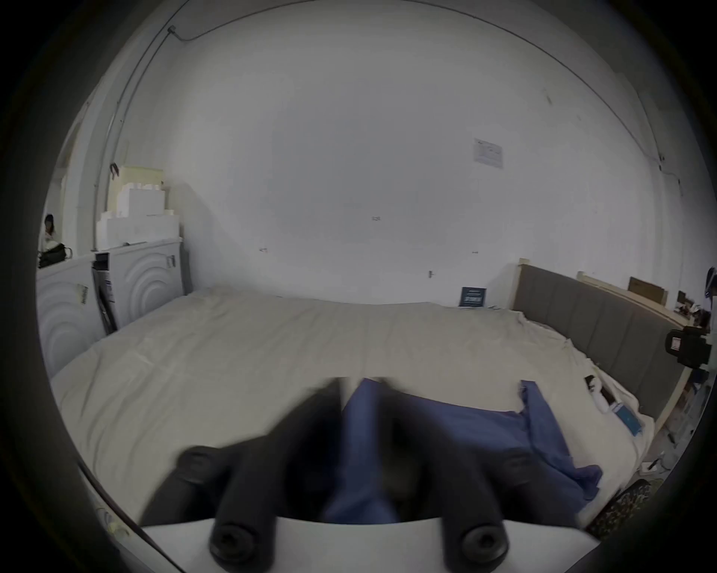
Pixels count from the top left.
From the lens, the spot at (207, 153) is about 39.3 inches away.
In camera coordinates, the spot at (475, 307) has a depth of 48.1 inches.
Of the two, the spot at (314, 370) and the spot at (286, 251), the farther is the spot at (286, 251).
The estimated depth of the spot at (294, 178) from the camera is 41.7 inches.
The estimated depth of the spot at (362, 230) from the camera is 44.3 inches.
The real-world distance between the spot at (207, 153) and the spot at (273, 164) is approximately 22.2 inches.
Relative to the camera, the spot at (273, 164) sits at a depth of 40.7 inches.
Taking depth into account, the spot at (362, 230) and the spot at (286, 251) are 17.7 inches apart.
